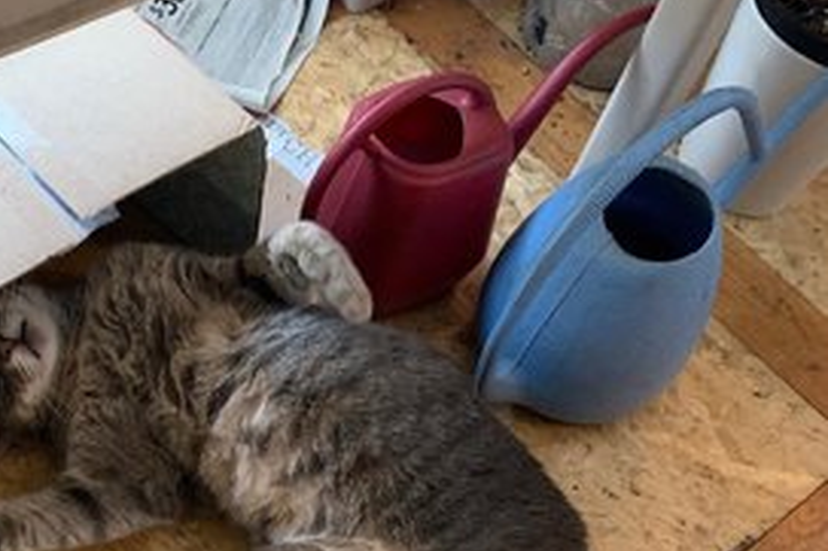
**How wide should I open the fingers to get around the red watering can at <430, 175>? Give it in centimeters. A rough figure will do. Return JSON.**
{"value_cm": 13}

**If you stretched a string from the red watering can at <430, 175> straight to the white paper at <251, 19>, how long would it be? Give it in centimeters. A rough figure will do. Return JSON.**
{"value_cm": 33}

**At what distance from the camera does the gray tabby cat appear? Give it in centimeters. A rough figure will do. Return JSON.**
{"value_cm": 120}

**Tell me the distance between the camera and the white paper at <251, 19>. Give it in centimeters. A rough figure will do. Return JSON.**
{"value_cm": 151}

